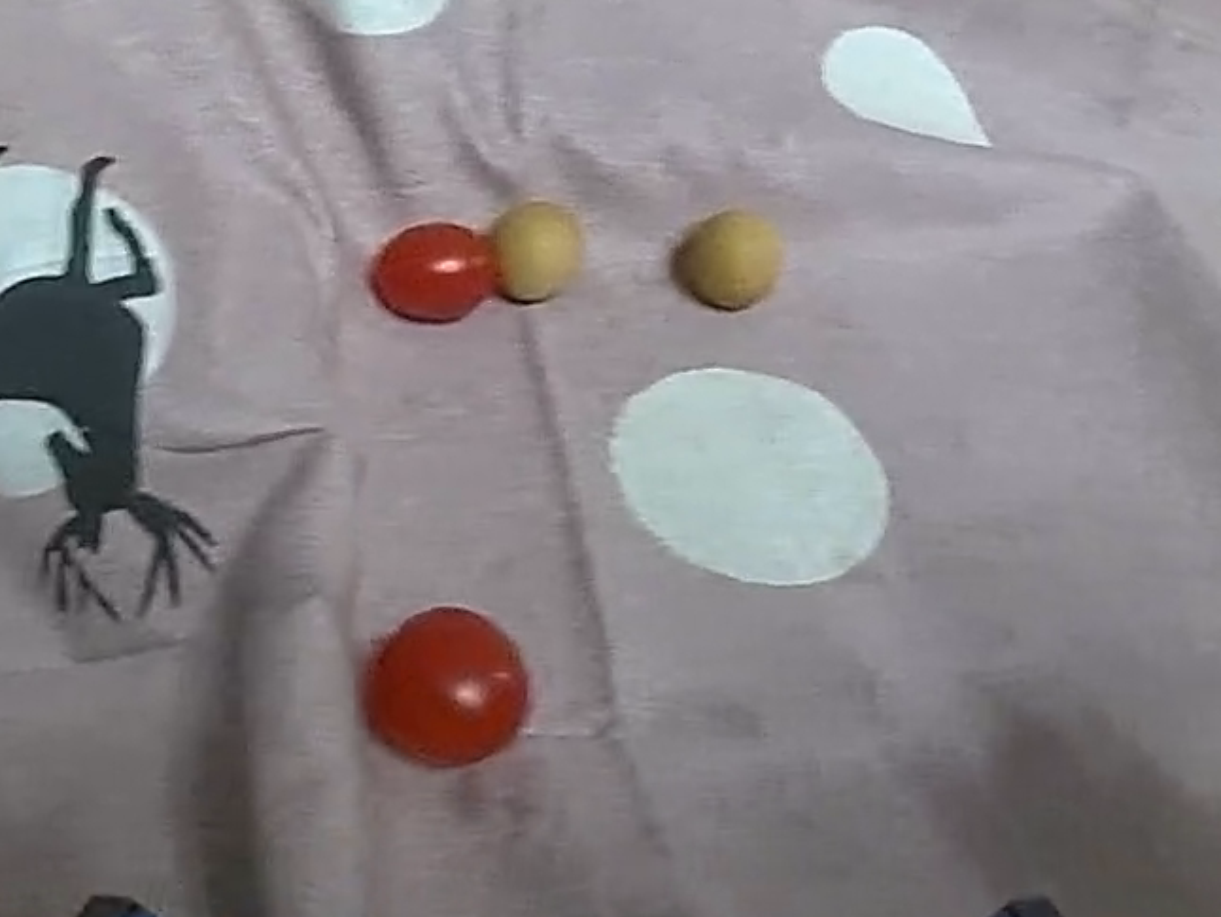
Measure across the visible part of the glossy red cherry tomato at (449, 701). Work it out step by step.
Actual span ≈ 2.9 cm
Endpoints: (408, 618), (480, 762)
Span in pixels = √((480 - 408)² + (762 - 618)²) = 161 px
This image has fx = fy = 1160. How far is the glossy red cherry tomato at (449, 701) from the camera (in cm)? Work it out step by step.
Depth = focal length · actual span / span in pixels = 1160 · 2.9 / 161 = 20.9 cm
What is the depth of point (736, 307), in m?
0.312
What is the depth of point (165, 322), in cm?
20.8
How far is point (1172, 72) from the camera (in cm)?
40.1
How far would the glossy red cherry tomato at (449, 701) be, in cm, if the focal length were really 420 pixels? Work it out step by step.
Depth = focal length · actual span / span in pixels = 420 · 2.9 / 161 = 7.6 cm
